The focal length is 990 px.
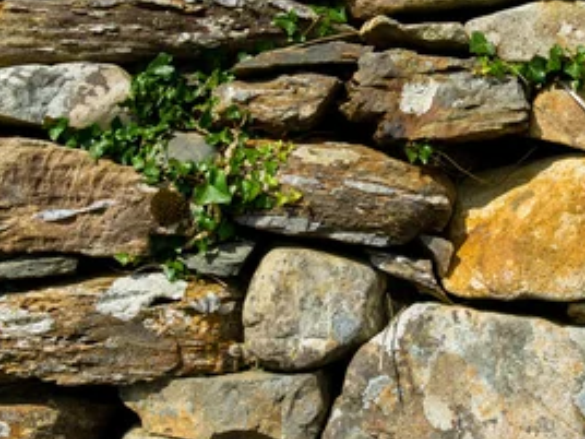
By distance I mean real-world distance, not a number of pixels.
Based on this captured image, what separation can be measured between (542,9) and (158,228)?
1598 millimetres

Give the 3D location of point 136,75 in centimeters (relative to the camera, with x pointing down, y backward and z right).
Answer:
(-55, -378, -58)

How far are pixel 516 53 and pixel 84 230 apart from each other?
1.69 meters

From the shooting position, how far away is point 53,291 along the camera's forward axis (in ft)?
12.1

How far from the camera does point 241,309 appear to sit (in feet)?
12.1

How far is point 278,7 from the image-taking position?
370 centimetres

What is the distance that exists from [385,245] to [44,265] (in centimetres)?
122

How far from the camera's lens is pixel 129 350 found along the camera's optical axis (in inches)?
144

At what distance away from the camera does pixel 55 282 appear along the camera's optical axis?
3.72 m

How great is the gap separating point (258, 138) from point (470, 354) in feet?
3.58

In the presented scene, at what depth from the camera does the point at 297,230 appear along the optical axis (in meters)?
3.53

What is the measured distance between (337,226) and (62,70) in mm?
1183

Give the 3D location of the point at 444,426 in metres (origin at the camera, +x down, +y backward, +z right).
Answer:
(0.73, -3.48, 0.53)

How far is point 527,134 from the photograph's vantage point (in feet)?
11.6

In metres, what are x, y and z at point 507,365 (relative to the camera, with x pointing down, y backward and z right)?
(0.51, -3.44, 0.75)

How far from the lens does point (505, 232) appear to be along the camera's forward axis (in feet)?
11.5

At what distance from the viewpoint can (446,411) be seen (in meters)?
3.48

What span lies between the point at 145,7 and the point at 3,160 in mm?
748
